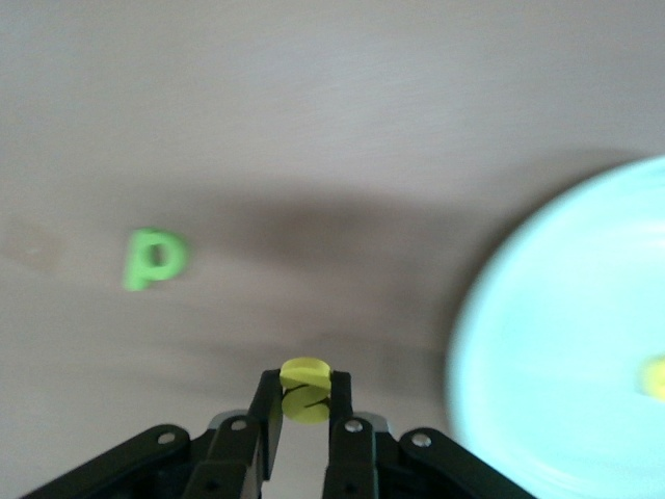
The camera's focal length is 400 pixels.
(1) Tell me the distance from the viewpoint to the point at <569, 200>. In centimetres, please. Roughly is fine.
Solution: 16
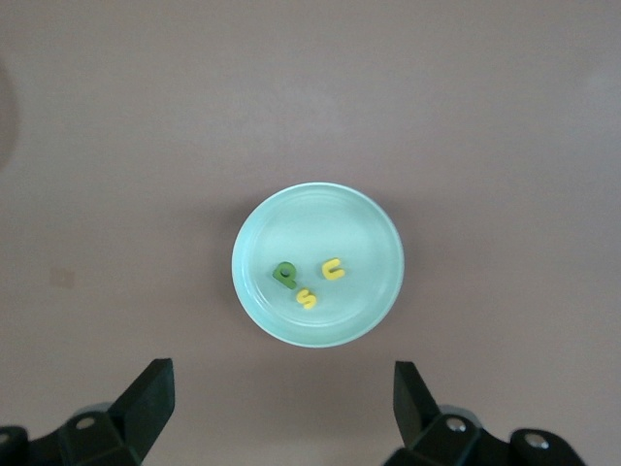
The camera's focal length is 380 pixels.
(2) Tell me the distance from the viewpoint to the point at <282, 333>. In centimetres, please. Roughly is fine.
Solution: 46
